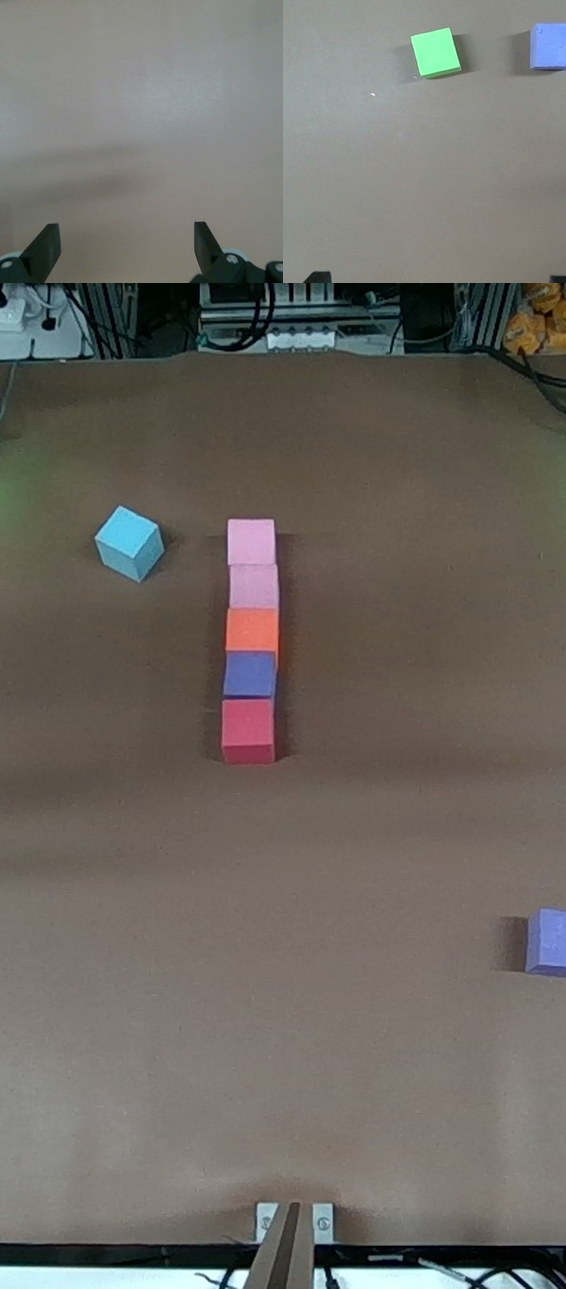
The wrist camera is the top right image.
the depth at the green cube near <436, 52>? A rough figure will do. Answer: 0.54 metres
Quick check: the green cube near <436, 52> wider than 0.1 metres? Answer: no
